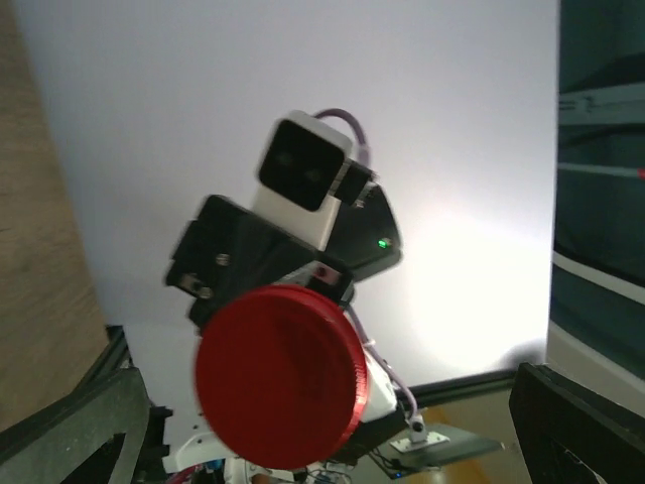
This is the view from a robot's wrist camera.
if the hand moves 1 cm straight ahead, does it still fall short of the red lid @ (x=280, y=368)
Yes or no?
Yes
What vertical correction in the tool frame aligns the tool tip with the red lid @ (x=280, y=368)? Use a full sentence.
The up/down move of the end effector in its own frame that lines it up with the red lid @ (x=280, y=368) is 2.3 cm down.
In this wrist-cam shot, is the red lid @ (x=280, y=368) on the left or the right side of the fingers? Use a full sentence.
For alignment with the red lid @ (x=280, y=368), the direction of travel is left.
